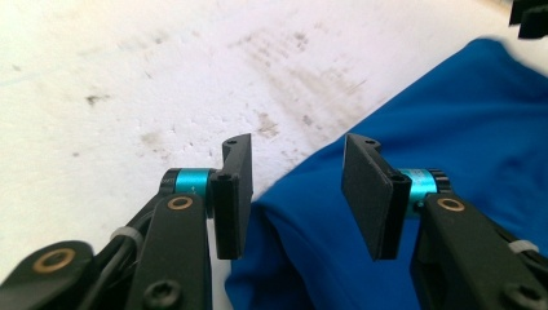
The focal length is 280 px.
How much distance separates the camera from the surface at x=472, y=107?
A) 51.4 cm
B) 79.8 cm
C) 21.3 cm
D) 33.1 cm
C) 21.3 cm
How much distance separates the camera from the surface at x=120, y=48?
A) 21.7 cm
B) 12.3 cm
A) 21.7 cm
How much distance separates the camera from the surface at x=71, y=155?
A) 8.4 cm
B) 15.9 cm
B) 15.9 cm
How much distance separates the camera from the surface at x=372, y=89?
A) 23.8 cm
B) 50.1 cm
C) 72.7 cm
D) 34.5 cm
A) 23.8 cm
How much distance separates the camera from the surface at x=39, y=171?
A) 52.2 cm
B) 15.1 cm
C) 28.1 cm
B) 15.1 cm
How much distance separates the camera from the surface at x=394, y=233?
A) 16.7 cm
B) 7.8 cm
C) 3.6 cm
B) 7.8 cm
